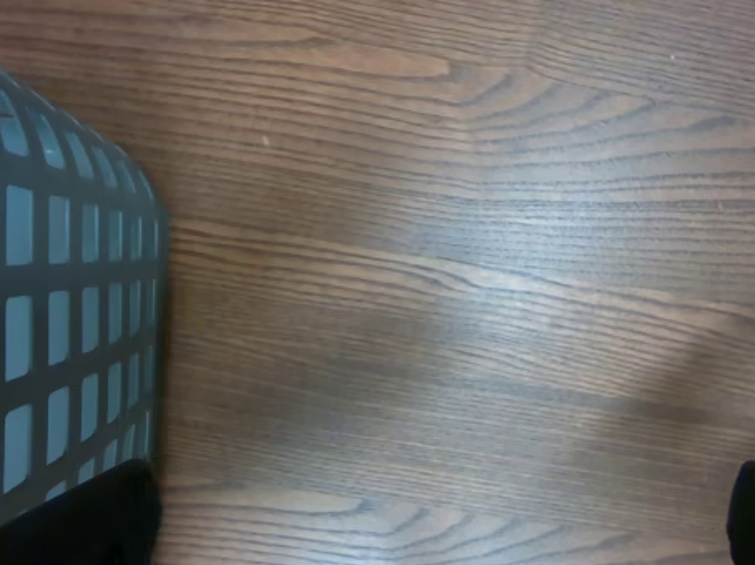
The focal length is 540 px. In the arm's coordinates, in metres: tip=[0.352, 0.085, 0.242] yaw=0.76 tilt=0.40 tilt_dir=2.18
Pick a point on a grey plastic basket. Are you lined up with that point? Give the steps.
Grey plastic basket: pixel (37, 223)
Where the gripper would land: (409, 331)
Error right in the picture ≈ -0.127 m
Error up in the picture ≈ 0.053 m
Picture right, in the arm's axes = (cos(yaw), sin(yaw)) = (cos(0.76), sin(0.76)) = (0.725, 0.689)
Picture up, in the arm's axes = (-sin(yaw), cos(yaw)) = (-0.689, 0.725)
Move = error right × picture right + error up × picture up = -0.127 × (0.725, 0.689) + 0.053 × (-0.689, 0.725) = (-0.129, -0.049) m
Target = tip + move = (0.352, 0.085) + (-0.129, -0.049) = (0.223, 0.036) m
Length of the move = √((-0.129)² + (-0.049)²) = 0.138 m
Lined up (within 0.02 m)? 0.138 ≥ 0.02, so no
